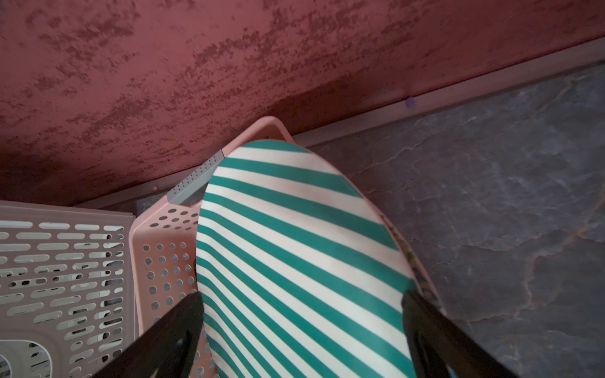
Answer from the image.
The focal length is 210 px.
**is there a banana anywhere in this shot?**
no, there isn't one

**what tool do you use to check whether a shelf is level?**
a spirit level

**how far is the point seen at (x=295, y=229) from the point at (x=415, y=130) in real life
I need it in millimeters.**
177

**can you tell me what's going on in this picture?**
a green and white striped item sits in a pink plastic basket with holes, next to a reddish wall on a dark marbled surface, with dark gripper fingers at the bottom edge.

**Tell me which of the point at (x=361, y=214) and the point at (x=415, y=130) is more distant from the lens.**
point at (x=415, y=130)

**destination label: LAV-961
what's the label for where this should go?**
it should go to LAV-961.

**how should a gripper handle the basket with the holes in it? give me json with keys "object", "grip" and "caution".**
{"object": "pink plastic basket", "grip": "pinch the rim gently from above", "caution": "keep it level so nothing tips out"}

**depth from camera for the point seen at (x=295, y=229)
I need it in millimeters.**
149

